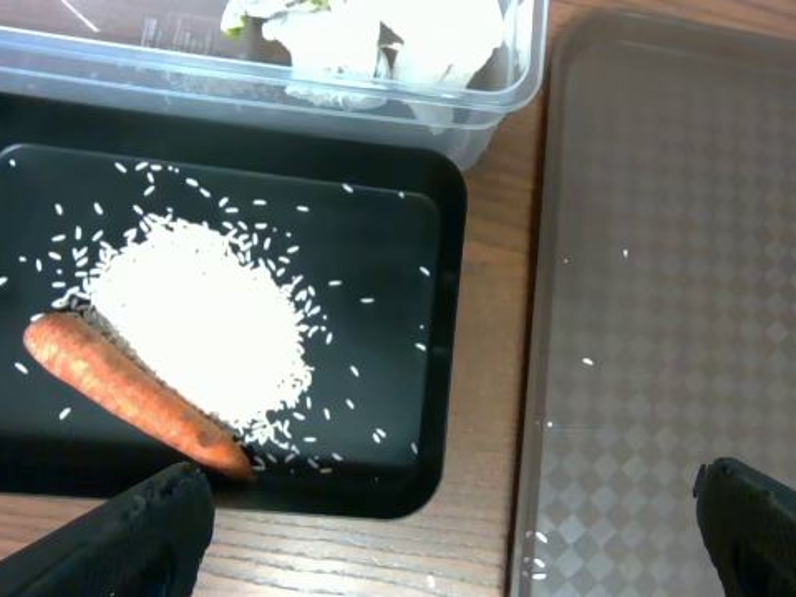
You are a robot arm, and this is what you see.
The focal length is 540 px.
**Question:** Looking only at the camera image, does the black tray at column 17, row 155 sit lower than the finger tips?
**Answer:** No.

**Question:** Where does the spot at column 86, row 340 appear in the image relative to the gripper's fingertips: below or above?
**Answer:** In the image, the spot at column 86, row 340 is above the gripper's fingertips.

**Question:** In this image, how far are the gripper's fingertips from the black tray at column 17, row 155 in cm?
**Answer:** Estimated at 33.3 centimetres.

